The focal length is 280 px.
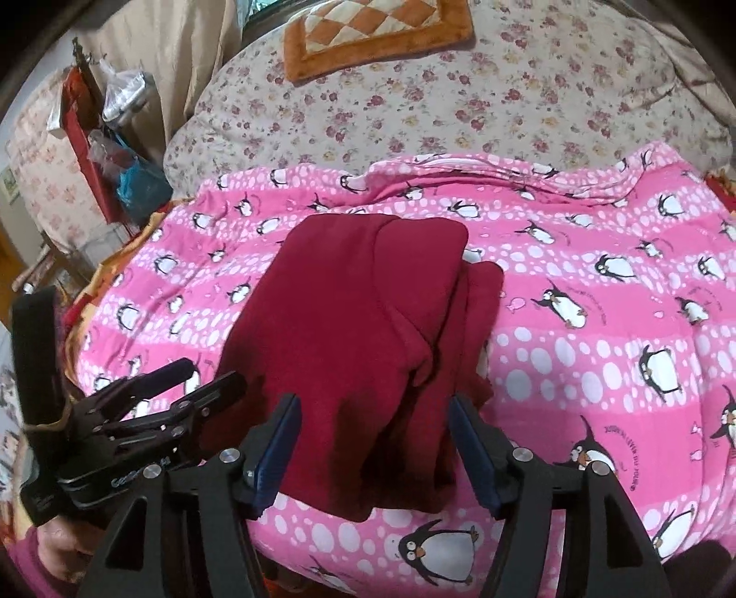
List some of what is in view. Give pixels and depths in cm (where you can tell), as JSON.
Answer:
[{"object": "quilt", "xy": [598, 368], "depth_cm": 16.6}, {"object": "orange checked cushion", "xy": [372, 32]}, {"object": "floral pillow", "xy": [460, 101], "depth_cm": 36.7}]

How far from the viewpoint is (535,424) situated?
15.9cm

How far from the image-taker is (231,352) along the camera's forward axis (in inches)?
8.22

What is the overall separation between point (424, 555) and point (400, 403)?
0.107 metres

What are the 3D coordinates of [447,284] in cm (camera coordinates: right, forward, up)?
(5.2, 18.8, 2.9)

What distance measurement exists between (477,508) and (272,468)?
139 mm

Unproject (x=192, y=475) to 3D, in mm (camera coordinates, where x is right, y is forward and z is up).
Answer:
(-54, 65, -45)

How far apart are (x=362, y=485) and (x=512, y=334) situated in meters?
0.158

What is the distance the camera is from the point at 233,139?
556 mm

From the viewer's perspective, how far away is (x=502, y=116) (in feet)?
1.164

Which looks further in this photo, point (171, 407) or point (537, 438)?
point (537, 438)

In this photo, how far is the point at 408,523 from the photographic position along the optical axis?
15.0 centimetres

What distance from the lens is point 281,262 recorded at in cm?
25.7

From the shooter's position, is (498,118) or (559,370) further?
(498,118)

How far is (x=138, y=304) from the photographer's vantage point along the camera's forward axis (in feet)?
1.322

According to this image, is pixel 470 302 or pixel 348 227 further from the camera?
pixel 348 227

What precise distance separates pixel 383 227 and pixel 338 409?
17.1 centimetres

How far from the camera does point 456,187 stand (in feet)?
1.340
